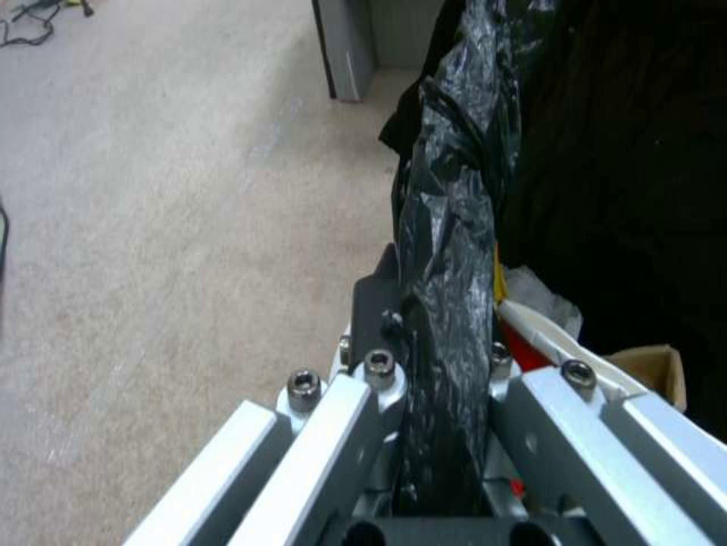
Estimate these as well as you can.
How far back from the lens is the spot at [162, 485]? Approx. 17.9 in
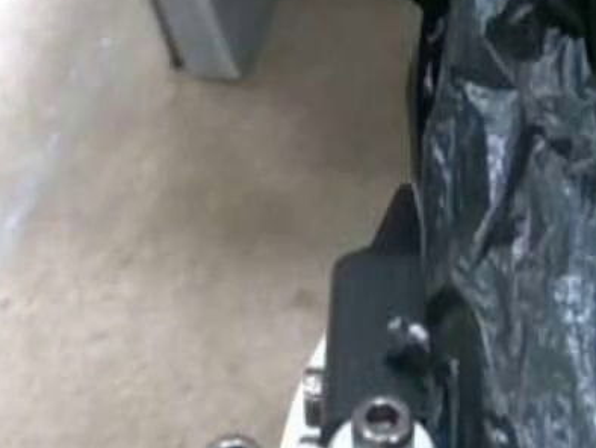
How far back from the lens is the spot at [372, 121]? Approx. 22.8 in
